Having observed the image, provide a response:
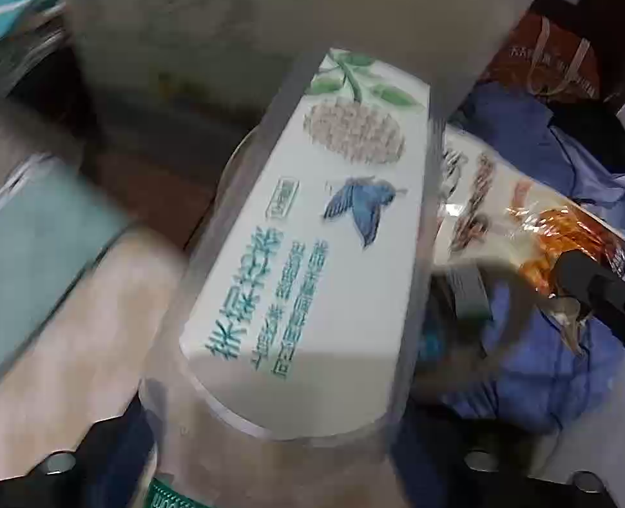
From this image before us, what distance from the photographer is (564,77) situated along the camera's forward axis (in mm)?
769

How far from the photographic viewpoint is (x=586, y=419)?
49.3 centimetres

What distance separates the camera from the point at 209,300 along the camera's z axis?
0.090 meters

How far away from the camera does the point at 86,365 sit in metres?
0.138

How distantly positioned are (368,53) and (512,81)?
0.753 metres

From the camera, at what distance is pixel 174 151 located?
422mm

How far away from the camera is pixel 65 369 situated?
13.4cm

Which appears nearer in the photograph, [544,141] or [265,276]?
[265,276]

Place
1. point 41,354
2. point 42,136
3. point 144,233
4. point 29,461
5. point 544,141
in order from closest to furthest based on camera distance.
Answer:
point 29,461, point 41,354, point 144,233, point 42,136, point 544,141

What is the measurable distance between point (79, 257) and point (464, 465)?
172 millimetres

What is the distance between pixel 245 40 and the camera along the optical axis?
0.900 ft

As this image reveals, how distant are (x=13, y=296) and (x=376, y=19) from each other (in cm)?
27.1

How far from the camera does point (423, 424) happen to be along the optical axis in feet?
0.289

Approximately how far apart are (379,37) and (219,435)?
265 mm

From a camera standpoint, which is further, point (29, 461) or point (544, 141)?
point (544, 141)

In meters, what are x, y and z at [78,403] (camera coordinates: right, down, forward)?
(-0.092, 0.058, 0.129)

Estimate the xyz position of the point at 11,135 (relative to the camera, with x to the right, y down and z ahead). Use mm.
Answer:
(-191, -83, 193)
